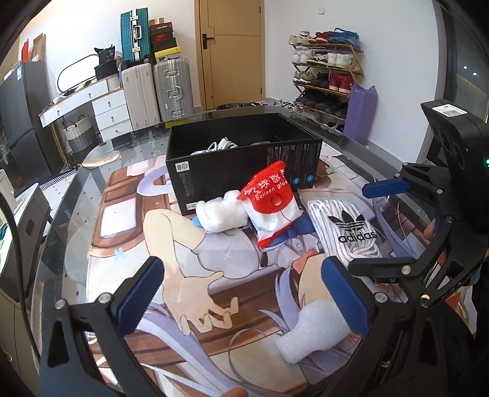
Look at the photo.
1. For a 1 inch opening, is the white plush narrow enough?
No
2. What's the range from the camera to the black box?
About 7.5 inches.
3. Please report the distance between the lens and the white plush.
7.0 inches, roughly.
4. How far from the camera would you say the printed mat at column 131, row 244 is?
The camera is 7.1 inches from the printed mat.
